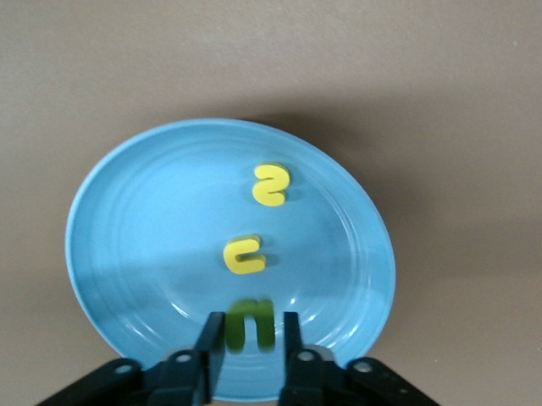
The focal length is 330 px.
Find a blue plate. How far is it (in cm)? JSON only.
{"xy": [153, 246], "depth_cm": 20.9}
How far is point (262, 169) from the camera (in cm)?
18.1
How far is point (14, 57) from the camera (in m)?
0.18
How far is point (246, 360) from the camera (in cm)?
23.5
